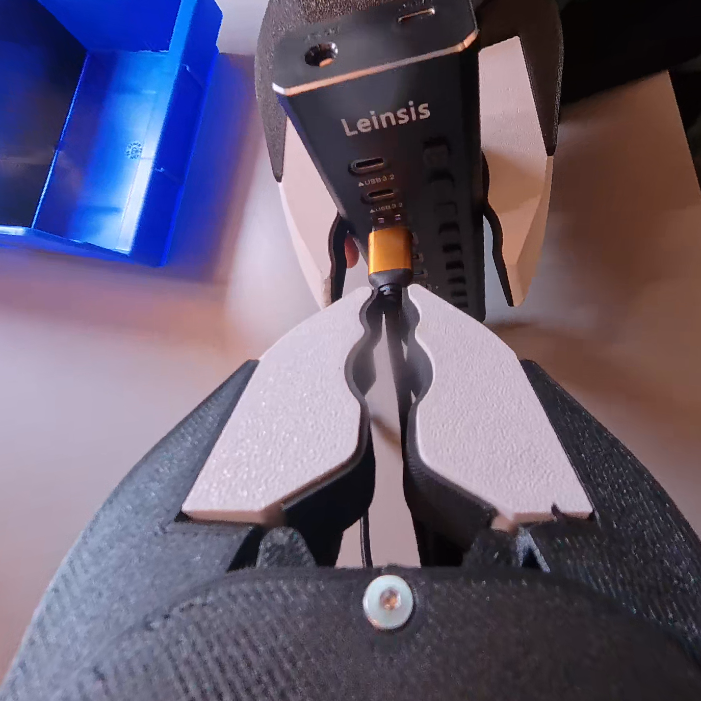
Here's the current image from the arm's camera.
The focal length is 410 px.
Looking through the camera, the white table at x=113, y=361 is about 33.3 centimetres away.
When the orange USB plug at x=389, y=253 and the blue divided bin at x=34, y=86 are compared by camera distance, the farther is the blue divided bin.
